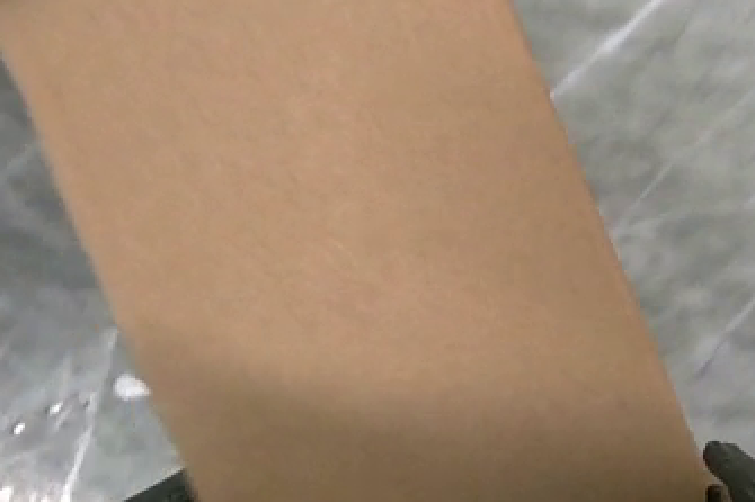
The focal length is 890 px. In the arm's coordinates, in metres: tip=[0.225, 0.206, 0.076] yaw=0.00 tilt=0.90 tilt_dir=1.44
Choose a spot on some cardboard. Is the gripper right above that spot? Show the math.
Cardboard: pixel (318, 174)
Spot straight below the gripper: (480, 464)
Error right in the image ≈ -0.024 m
Error up in the image ≈ 0.040 m
Image right, in the arm's axes = (cos(yaw), sin(yaw)) = (cos(0.00), sin(0.00)) = (1.000, 0.000)
Image up, in the arm's axes = (-sin(yaw), cos(yaw)) = (0.000, 1.000)
Move = error right × image right + error up × image up = -0.024 × (1.000, 0.000) + 0.040 × (0.000, 1.000) = (-0.024, 0.040) m
Target = tip + move = (0.225, 0.206) + (-0.024, 0.040) = (0.201, 0.246) m
Distance to move = √((-0.024)² + 0.040²) = 0.047 m
Lined up (within 0.02 m)? 0.047 ≥ 0.02, so no
